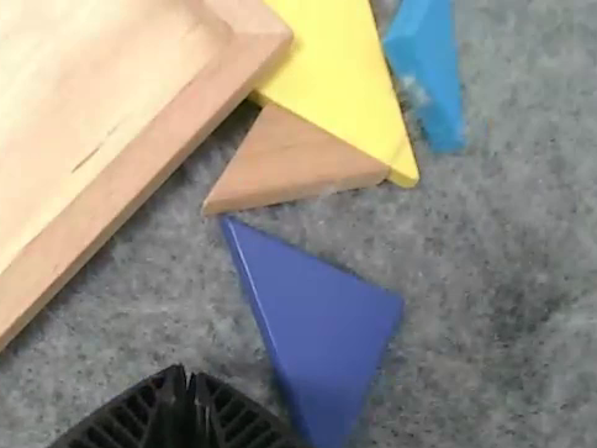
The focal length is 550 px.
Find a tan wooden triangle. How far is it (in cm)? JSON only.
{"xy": [288, 167], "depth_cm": 13.3}
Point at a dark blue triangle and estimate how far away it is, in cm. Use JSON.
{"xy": [317, 325], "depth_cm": 13.1}
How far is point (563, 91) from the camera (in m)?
0.153
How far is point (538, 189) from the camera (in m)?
0.150
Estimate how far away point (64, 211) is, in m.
0.125
